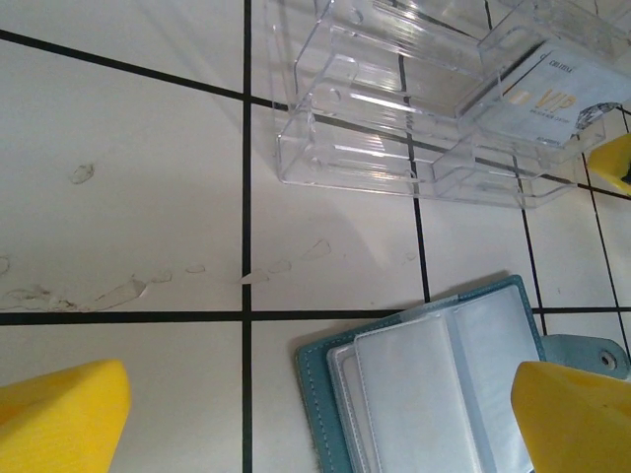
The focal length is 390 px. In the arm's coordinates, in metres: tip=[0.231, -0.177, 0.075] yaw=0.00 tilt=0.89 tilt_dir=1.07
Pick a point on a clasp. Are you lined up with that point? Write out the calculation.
Clasp: pixel (598, 356)
Where the gripper would land, going straight down: (230, 371)
Offset right in the image ≈ 0.193 m
Offset up in the image ≈ 0.004 m
Image right, in the arm's axes = (cos(yaw), sin(yaw)) = (cos(0.00), sin(0.00)) = (1.000, 0.000)
Image up, in the arm's axes = (-sin(yaw), cos(yaw)) = (0.000, 1.000)
Move = offset right * image right + offset up * image up = 0.193 * (1.000, 0.000) + 0.004 * (0.000, 1.000) = (0.193, 0.004) m
Target = tip + move = (0.231, -0.177) + (0.193, 0.004) = (0.424, -0.173) m
Length of the move = sqrt(0.193^2 + 0.004^2) = 0.193 m
Lined up (within 0.02 m)? 0.193 >= 0.02, so no
